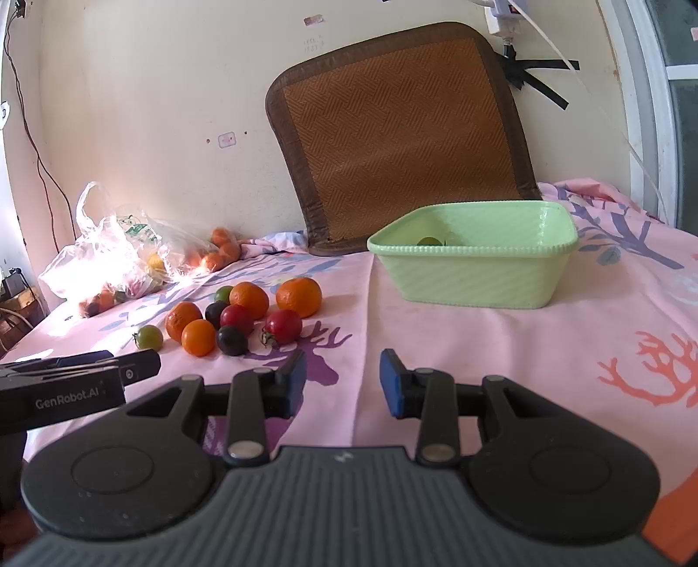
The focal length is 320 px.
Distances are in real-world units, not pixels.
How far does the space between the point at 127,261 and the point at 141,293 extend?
0.224ft

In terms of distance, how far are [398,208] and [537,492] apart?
48.8cm

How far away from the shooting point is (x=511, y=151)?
1.407 feet

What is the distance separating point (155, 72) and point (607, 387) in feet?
2.52

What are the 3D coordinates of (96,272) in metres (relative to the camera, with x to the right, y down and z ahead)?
(-0.440, -0.013, 0.468)

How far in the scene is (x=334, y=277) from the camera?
0.36m

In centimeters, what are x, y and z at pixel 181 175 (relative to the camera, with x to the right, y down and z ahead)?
(-30.4, -19.8, 54.7)

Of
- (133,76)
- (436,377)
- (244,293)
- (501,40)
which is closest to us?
(436,377)

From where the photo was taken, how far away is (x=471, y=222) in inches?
13.69

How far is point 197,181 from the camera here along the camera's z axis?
1.800ft

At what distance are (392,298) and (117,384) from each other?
0.726 feet

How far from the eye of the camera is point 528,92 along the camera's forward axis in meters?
0.40

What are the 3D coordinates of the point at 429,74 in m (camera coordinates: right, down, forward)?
(0.134, -0.309, 0.408)

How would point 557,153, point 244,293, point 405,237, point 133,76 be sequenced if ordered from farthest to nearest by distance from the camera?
point 133,76
point 557,153
point 405,237
point 244,293

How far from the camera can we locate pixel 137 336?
0.27m

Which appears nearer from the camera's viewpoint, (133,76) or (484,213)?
(484,213)

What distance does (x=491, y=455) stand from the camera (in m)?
0.05

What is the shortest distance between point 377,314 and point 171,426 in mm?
208

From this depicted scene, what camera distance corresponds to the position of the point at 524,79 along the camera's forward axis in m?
0.39

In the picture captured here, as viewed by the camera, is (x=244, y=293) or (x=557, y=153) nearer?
(x=244, y=293)

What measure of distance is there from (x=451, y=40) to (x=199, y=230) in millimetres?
546

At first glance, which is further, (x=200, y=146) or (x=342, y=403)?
(x=200, y=146)

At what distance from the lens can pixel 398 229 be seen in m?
0.32
